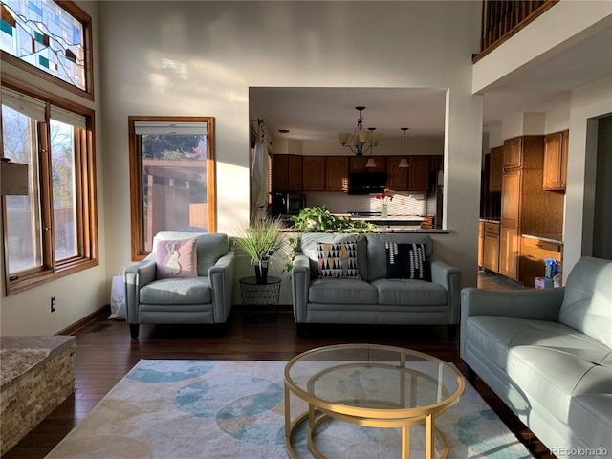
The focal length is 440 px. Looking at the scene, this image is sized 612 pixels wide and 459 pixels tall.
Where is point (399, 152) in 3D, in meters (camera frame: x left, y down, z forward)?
(-1.93, -1.60, 9.06)

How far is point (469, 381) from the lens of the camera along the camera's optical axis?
288 cm

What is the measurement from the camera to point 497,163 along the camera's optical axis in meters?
6.99

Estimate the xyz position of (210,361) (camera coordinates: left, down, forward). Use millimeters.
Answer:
(705, 981, 3238)

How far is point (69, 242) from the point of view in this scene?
415 cm

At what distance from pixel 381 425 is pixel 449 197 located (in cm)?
317

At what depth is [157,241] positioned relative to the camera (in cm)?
429

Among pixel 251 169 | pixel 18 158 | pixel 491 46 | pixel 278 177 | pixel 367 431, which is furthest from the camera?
pixel 278 177

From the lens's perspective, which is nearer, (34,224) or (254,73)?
(34,224)

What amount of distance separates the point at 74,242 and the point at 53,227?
54 centimetres

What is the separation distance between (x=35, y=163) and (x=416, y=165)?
6999 millimetres

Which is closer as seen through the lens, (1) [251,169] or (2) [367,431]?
(2) [367,431]

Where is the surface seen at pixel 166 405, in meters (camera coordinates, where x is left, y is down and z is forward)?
(0.81, 1.02, 2.54)

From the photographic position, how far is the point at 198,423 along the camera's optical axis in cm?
235

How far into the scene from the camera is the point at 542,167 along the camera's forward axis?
601cm

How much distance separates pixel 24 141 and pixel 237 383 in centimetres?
250

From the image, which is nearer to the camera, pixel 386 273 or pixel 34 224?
pixel 34 224

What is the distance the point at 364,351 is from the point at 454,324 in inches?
58.8

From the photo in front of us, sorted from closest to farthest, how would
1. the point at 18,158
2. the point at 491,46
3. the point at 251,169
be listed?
the point at 18,158 < the point at 491,46 < the point at 251,169

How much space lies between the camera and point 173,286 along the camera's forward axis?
3756 mm

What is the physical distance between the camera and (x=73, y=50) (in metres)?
4.07

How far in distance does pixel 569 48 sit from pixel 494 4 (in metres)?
1.27

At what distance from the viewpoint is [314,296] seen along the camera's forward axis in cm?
378
